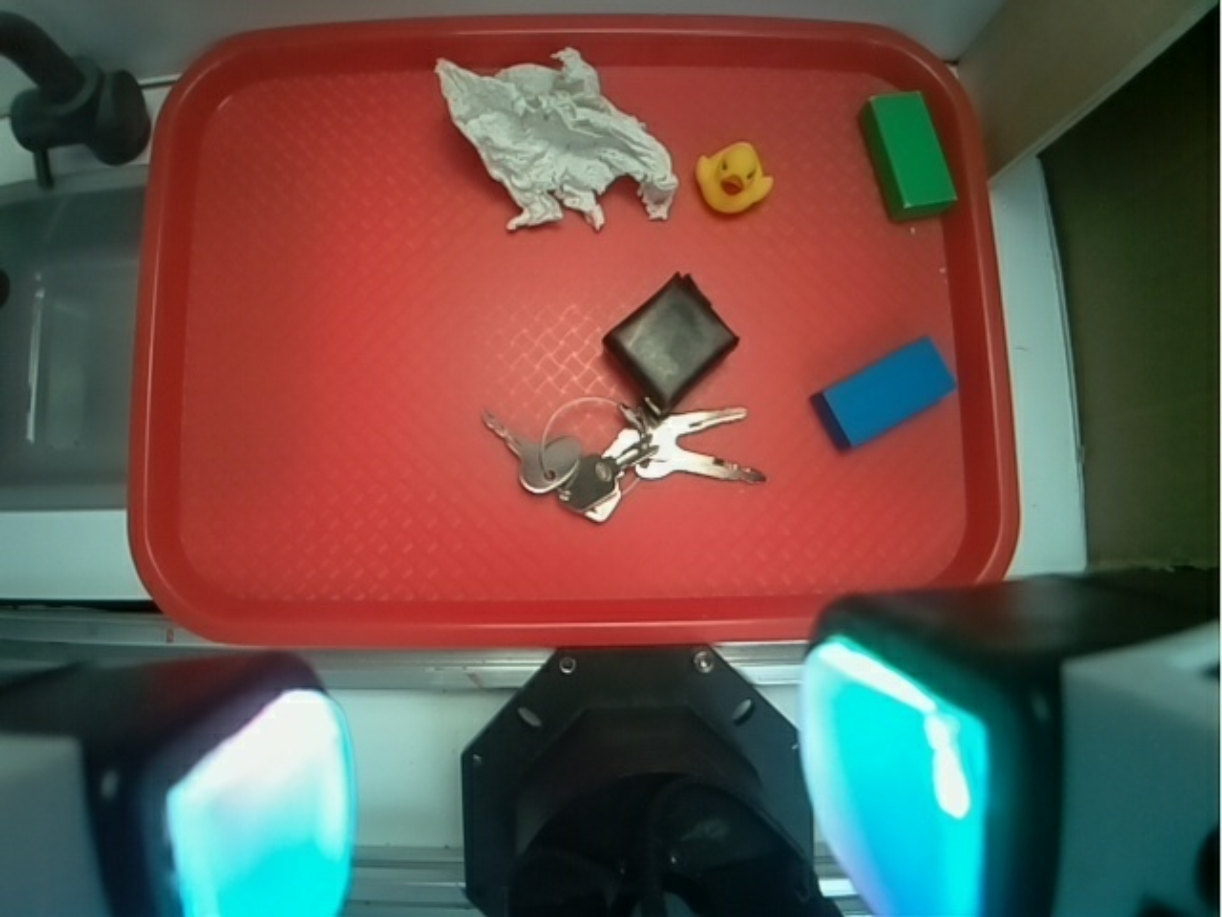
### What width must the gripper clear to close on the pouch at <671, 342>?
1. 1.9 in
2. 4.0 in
1

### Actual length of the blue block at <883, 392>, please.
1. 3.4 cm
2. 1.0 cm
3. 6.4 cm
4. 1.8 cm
3

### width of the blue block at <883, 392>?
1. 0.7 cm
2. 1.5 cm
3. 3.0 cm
3

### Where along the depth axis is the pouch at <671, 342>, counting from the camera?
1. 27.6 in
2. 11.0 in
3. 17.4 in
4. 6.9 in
2

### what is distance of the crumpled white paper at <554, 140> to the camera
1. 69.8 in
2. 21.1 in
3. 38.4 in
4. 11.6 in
4

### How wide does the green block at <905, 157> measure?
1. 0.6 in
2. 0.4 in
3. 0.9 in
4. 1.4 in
4

